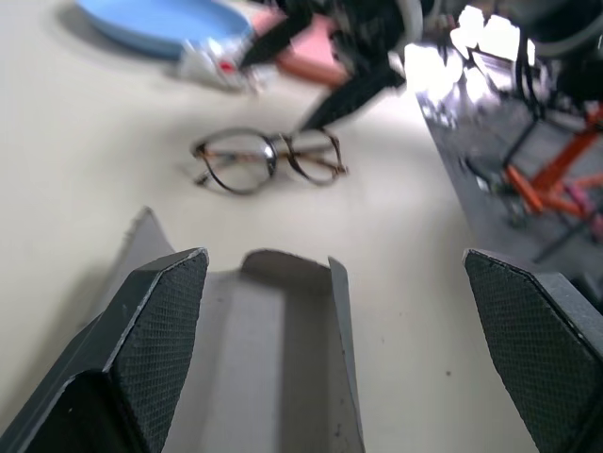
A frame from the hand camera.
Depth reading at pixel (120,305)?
68 millimeters
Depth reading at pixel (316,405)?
169 millimeters
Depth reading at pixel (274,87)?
412 millimeters
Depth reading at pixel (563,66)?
301 millimeters
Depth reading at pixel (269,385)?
171 millimeters
